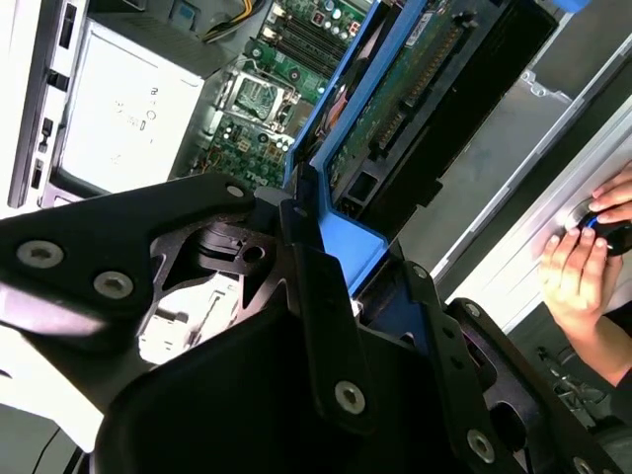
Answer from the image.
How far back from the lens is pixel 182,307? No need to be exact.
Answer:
About 56 centimeters
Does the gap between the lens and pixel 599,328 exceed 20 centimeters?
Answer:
Yes
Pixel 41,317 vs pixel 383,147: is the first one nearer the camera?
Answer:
Yes
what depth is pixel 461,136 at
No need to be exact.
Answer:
About 12 centimeters
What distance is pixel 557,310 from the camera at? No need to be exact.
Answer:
About 54 centimeters
